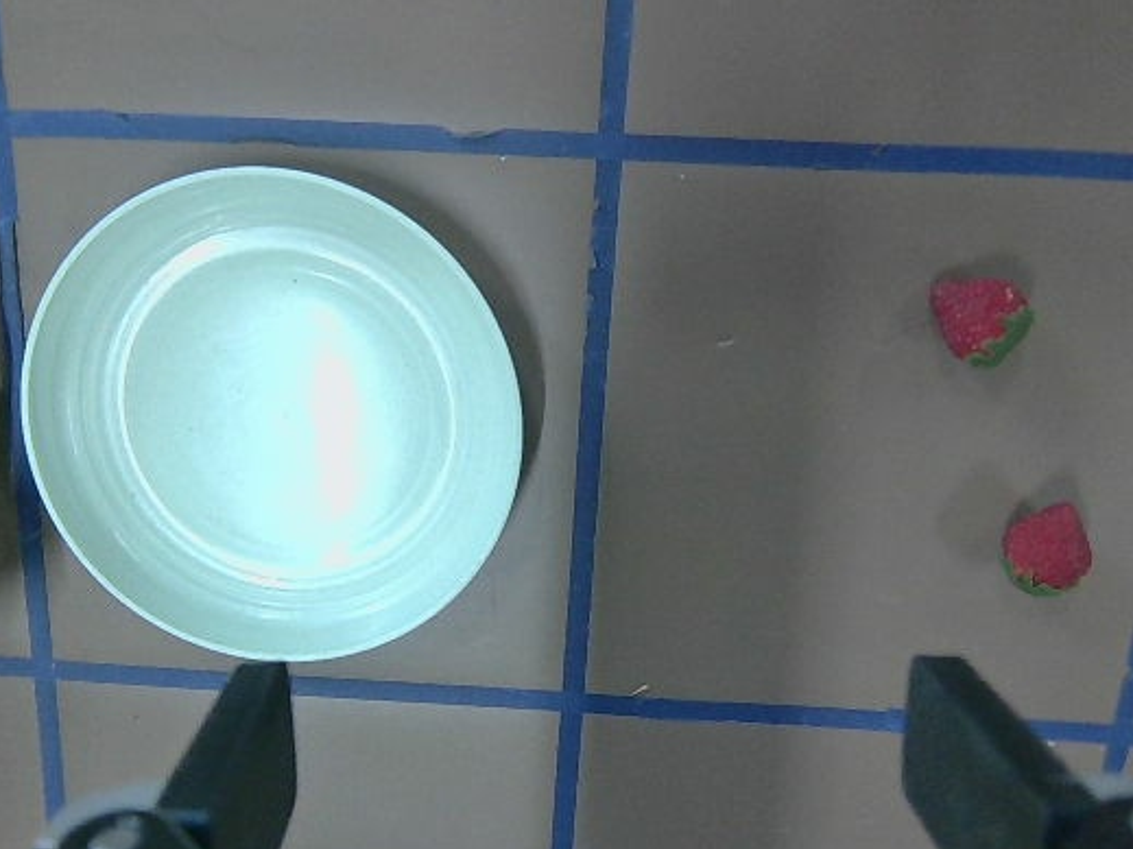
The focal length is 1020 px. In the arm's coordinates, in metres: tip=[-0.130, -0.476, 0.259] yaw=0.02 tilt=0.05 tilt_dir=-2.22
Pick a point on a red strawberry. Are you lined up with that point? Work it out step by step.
Red strawberry: pixel (983, 315)
Going straight down, the gripper lands at: (587, 373)
Gap right in the picture ≈ 0.143 m
Gap up in the picture ≈ 0.025 m
Picture right, in the arm's axes = (cos(yaw), sin(yaw)) = (cos(0.02), sin(0.02)) = (1.000, 0.020)
Picture up, in the arm's axes = (-sin(yaw), cos(yaw)) = (-0.020, 1.000)
Move = gap right × picture right + gap up × picture up = 0.143 × (1.000, 0.020) + 0.025 × (-0.020, 1.000) = (0.142, 0.028) m
New position = tip + move = (-0.130, -0.476) + (0.142, 0.028) = (0.012, -0.448) m
Length of the move = √(0.142² + 0.028²) = 0.145 m
Lined up (within 0.02 m)? 0.145 ≥ 0.02, so no
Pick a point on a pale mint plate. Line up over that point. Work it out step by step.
Pale mint plate: pixel (271, 402)
Going straight down, the gripper lands at: (587, 373)
Gap right in the picture ≈ -0.126 m
Gap up in the picture ≈ -0.010 m
Picture right, in the arm's axes = (cos(yaw), sin(yaw)) = (cos(0.02), sin(0.02)) = (1.000, 0.020)
Picture up, in the arm's axes = (-sin(yaw), cos(yaw)) = (-0.020, 1.000)
Move = gap right × picture right + gap up × picture up = -0.126 × (1.000, 0.020) + (-0.010) × (-0.020, 1.000) = (-0.126, -0.013) m
New position = tip + move = (-0.130, -0.476) + (-0.126, -0.013) = (-0.256, -0.489) m
Length of the move = √((-0.126)² + (-0.013)²) = 0.127 m
Already lined up (within 0.02 m)? 0.127 ≥ 0.02, so no
